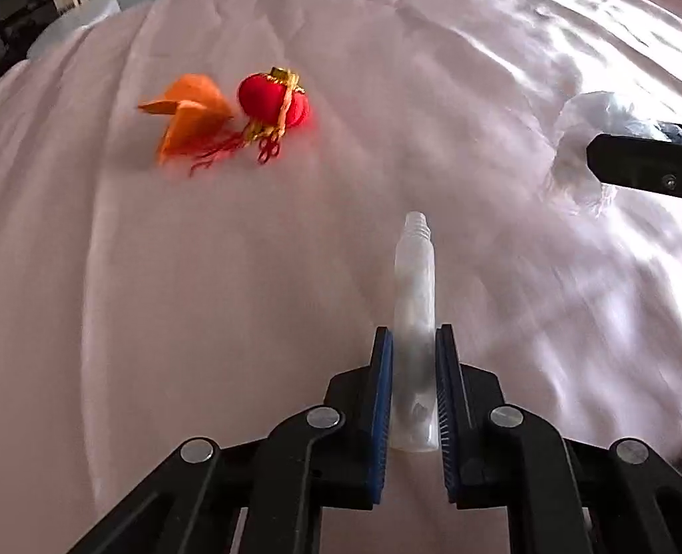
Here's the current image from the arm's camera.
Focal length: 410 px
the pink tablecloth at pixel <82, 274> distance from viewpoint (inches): 6.4
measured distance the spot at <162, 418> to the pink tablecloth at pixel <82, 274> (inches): 3.2
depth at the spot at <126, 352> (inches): 5.6
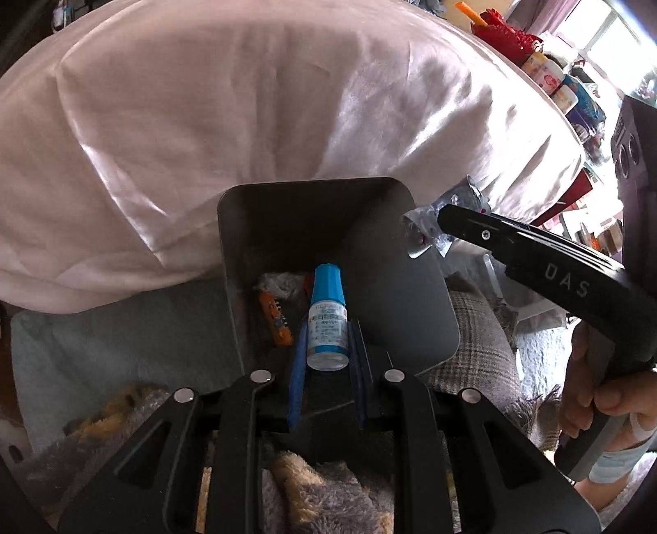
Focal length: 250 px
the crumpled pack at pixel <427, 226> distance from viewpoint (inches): 6.1
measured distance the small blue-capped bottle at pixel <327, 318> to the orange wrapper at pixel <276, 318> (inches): 10.7
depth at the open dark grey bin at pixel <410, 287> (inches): 10.4
